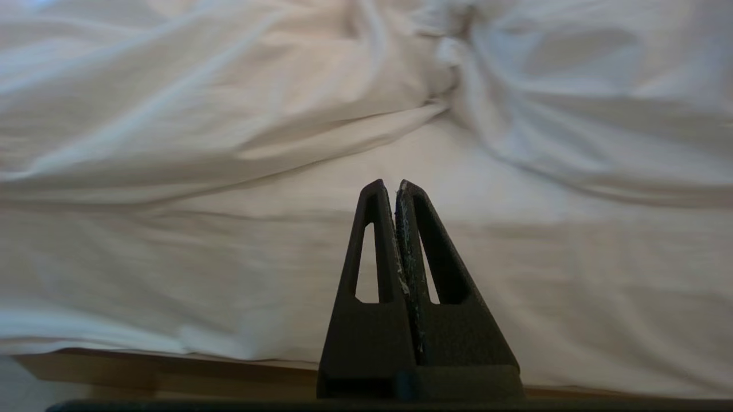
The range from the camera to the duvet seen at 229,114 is 316mm.
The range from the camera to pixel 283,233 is 362mm.
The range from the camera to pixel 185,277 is 412mm.
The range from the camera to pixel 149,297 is 440mm.
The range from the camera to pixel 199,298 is 424mm.
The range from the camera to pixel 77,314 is 480mm.
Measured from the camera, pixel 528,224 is 328mm away.
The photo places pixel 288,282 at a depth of 383mm.
